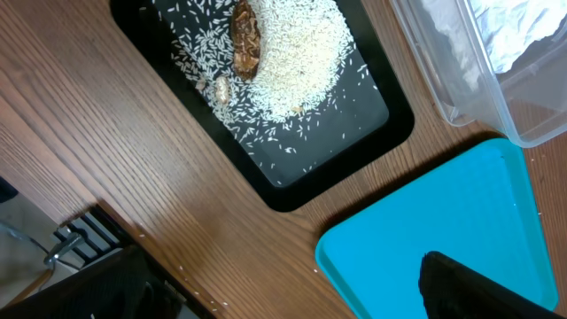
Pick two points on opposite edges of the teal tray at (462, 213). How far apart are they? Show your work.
True size ≈ 32.7 cm
Edge pixels: (325, 273), (539, 220)
Size in pixels = sqrt((539 - 325)^2 + (273 - 220)^2) = 220 px
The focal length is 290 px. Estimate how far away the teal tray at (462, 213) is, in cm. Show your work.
Distance from the camera = focal length * true size / size in pixels = 290 * 32.7 / 220 = 43.1 cm
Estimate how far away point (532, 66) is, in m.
0.324
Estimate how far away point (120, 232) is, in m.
0.350
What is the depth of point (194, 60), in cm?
28.7
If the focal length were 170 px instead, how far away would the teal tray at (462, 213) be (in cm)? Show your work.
Distance from the camera = focal length * true size / size in pixels = 170 * 32.7 / 220 = 25.3 cm
